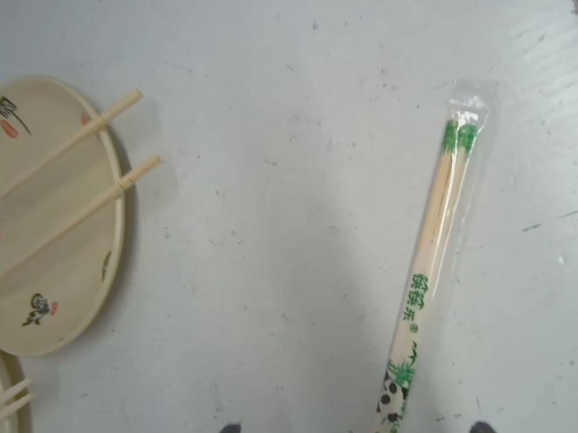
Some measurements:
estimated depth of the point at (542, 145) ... 13.3 centimeters
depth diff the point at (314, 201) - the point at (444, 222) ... 2.8 centimeters
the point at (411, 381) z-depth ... 15.2 centimeters
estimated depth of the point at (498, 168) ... 13.9 centimeters
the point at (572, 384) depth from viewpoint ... 12.6 centimeters
